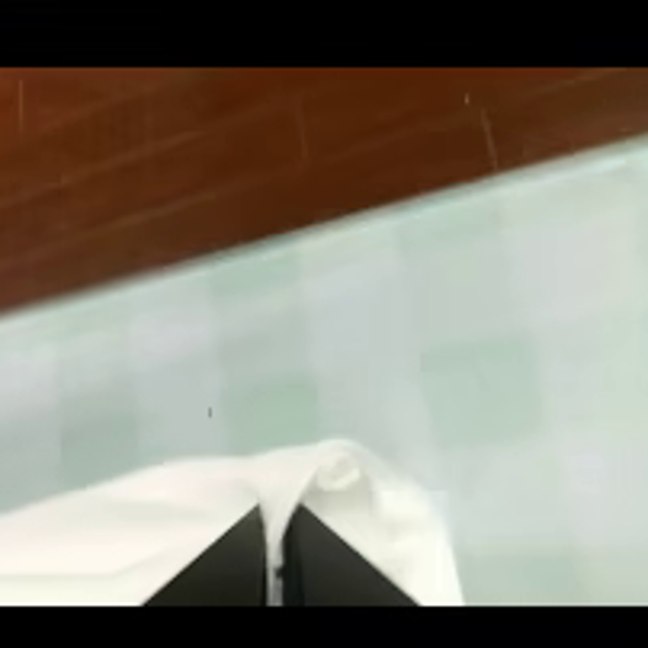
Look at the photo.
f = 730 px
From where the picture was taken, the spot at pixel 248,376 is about 12 inches away.
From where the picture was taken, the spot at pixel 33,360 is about 13 inches away.
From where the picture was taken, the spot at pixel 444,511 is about 10 inches away.
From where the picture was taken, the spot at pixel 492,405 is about 11 inches away.
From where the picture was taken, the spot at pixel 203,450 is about 12 inches away.
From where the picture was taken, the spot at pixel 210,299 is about 13 inches away.
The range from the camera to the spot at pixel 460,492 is 10 inches.
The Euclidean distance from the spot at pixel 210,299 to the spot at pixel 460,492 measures 5 inches.
